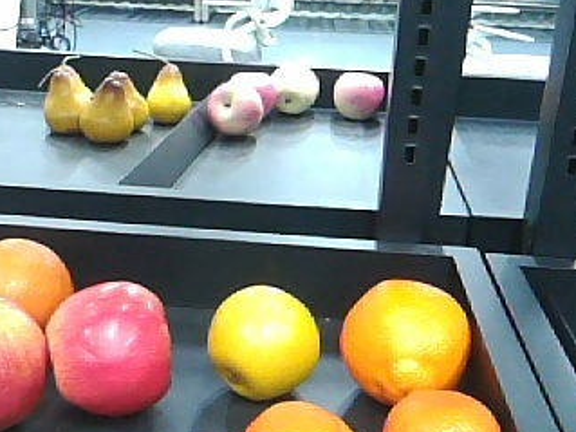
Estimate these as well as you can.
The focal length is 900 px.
1. depth of the lemon located at <264, 342>
A. 190 mm B. 104 mm C. 633 mm D. 347 mm
C. 633 mm
2. To grasp the lemon located at <264, 342>, what opening width is needed?
A. 21 mm B. 161 mm C. 81 mm D. 41 mm
C. 81 mm
